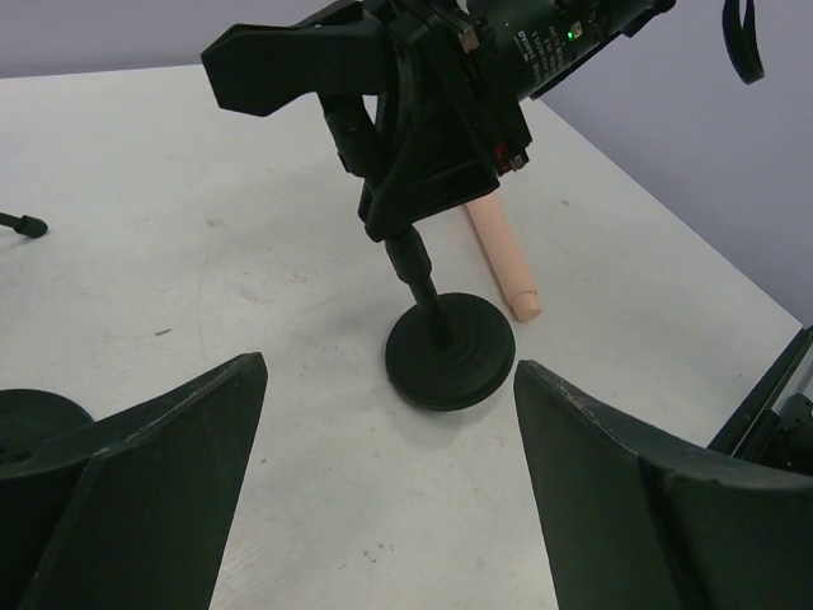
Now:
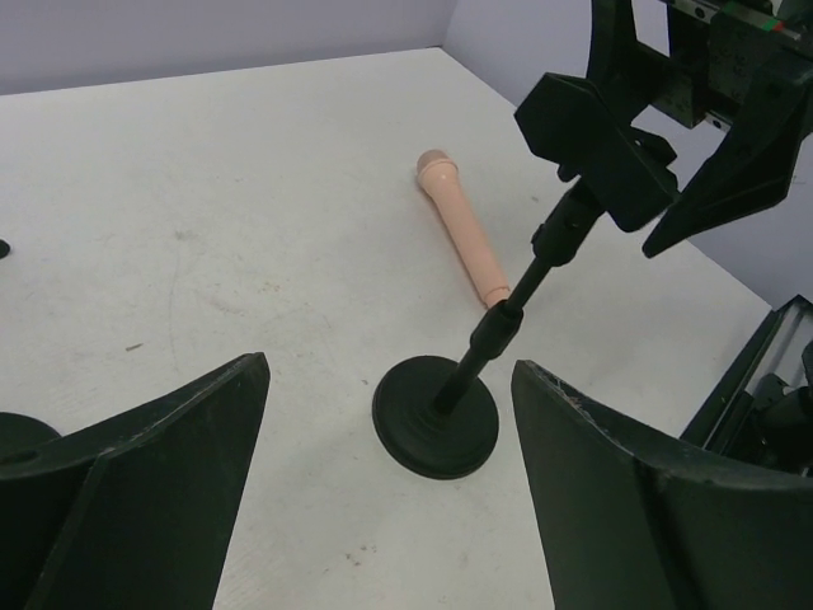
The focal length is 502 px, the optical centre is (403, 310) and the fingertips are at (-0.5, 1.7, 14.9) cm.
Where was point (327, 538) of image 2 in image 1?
[345, 533]
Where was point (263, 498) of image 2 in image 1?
[284, 489]
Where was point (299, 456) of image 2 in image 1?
[321, 449]
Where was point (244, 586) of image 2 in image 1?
[262, 576]
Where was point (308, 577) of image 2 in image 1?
[325, 571]
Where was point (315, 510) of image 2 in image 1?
[335, 504]
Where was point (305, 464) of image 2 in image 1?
[327, 457]
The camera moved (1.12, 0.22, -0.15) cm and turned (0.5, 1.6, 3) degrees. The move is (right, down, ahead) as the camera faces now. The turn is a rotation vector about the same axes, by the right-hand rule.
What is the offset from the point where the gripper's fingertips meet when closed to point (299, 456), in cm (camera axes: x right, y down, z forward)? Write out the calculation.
Same point in image 1: (321, 449)
Lens distortion: small
With the camera's turn undone = (321, 449) rotated by (-0.5, -1.6, -3) degrees = (314, 459)
Disparity in x = 314 − 299 = 15 px
Pixels from centre = 314 − 403 = -89 px
Depth = (focal length × move right − pixels from centre × move ahead) ÷ disparity = (502 × 1.12 − (-89) × (-0.15)) ÷ 15 = (562.24 − 13.35) ÷ 15 = 548.89 ÷ 15 = 36.6 cm
Right of the camera = (x − centre x) × depth ÷ focal length = (299 − 403) × 36.6 ÷ 502 = -7.6 cm
Down from the camera = (y − centre y) × depth ÷ focal length = (456 − 310) × 36.6 ÷ 502 = 10.6 cm
From the fingertips = (right, down, depth) − fingertips = (-7.6, 10.6, 36.6) − (-0.5, 1.7, 14.9) = (-7.1, 8.9, 21.7) cm
Is that point where the fingertips would close? no
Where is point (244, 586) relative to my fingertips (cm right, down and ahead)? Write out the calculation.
Same point in image 1: (262, 576)
Lens distortion: small
With the camera's turn undone = (262, 576) rotated by (-0.5, -1.6, -3) degrees = (261, 591)
Disparity in x = 261 − 244 = 17 px
Pixels from centre = 261 − 403 = -142 px
Depth = (focal length × move right − pixels from centre × move ahead) ÷ disparity = (502 × 1.12 − (-142) × (-0.15)) ÷ 17 = (562.24 − 21.3) ÷ 17 = 540.94 ÷ 17 = 31.8 cm
Right of the camera ≈ -10.2 cm
Down from the camera ≈ 17.7 cm
From the fingertips = (right, down, depth) − fingertips = (-10.2, 17.7, 31.8) − (-0.5, 1.7, 14.9) = (-9.7, 16.0, 16.9) cm
Is that point where the fingertips would close? no
